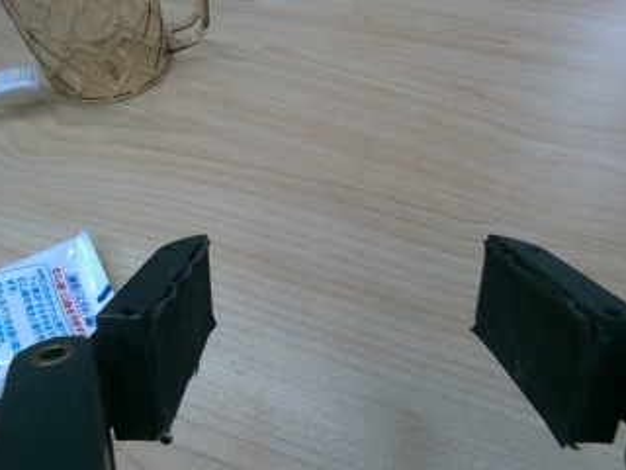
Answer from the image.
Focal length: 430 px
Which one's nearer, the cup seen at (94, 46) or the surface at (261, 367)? surface at (261, 367)
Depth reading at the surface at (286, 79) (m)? 0.247
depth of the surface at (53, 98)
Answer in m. 0.237
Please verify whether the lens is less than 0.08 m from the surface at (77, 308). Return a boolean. False
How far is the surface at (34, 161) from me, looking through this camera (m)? 0.207
